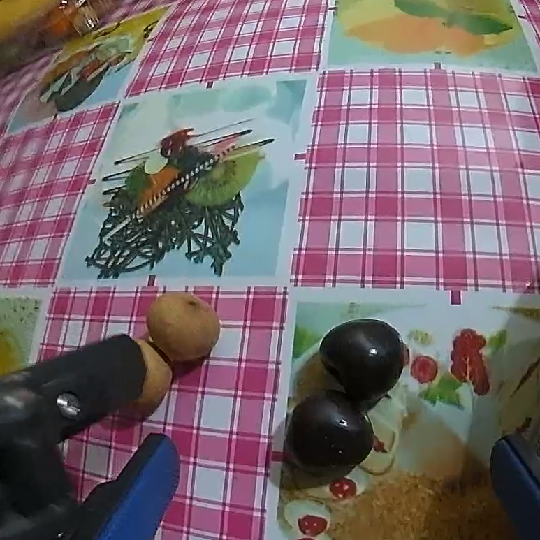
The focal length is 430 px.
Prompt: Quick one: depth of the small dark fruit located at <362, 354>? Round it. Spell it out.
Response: thirteen centimetres

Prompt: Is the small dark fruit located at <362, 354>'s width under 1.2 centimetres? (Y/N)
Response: N

